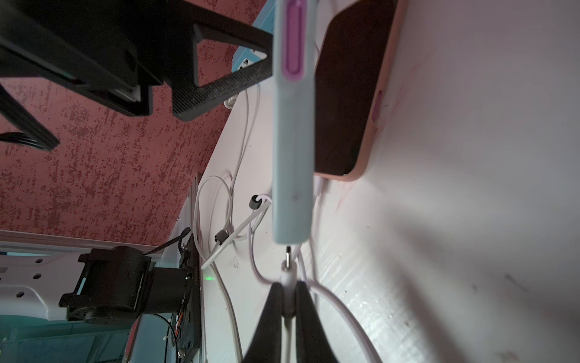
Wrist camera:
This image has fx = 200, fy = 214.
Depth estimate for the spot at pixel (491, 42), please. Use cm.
~10.3 cm.

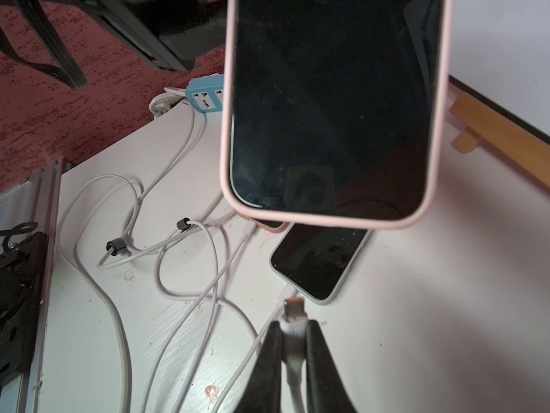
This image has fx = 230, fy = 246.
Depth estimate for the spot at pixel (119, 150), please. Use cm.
~48.1 cm.

